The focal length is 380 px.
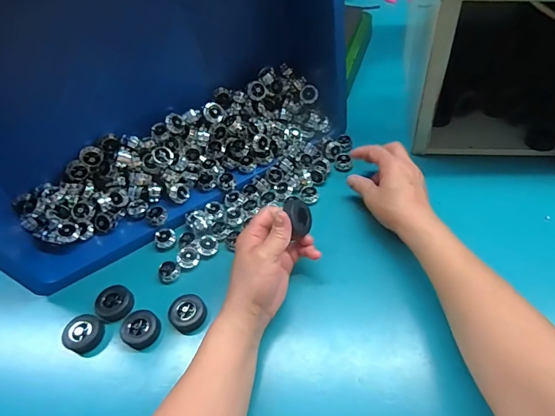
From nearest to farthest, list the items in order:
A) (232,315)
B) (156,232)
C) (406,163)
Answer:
(232,315) < (406,163) < (156,232)

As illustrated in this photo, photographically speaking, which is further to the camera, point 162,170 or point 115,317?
point 162,170

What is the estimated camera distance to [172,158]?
496 millimetres

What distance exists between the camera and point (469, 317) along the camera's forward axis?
306 millimetres

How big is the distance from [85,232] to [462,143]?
51.6cm

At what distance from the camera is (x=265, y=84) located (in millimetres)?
536

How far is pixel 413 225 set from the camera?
0.383m

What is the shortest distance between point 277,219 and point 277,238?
0.063 feet

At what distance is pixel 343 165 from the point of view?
53.3 centimetres

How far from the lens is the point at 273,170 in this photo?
20.60 inches

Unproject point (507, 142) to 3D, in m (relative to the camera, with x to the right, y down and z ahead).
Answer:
(0.332, -0.094, 0.527)

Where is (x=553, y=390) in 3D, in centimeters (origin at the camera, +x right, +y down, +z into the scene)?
(18.5, 12.2, 24.2)

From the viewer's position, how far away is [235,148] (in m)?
0.524

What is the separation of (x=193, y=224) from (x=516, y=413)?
37.7 cm

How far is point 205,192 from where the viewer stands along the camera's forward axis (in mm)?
512

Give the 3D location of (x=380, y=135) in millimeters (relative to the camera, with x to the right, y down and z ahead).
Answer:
(168, -120, 616)

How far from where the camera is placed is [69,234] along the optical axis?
0.470 m

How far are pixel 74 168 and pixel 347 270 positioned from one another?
35.4 centimetres

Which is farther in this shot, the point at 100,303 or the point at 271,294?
the point at 100,303

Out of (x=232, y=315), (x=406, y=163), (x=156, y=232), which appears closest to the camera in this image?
(x=232, y=315)

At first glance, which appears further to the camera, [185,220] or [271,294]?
[185,220]

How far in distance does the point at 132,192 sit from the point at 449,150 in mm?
432

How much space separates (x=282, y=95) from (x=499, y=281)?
367 mm
